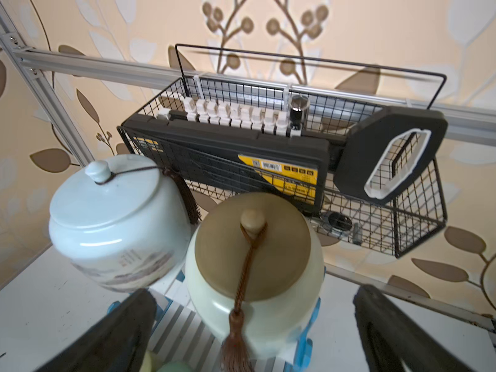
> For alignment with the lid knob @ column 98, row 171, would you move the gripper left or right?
left
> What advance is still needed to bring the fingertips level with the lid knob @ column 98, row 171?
116 mm
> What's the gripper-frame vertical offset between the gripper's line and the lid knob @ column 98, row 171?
up by 9 mm
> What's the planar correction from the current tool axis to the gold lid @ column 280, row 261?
right by 22 mm, down by 37 mm
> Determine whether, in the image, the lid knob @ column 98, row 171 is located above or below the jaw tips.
above
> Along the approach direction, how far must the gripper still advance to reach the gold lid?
58 mm
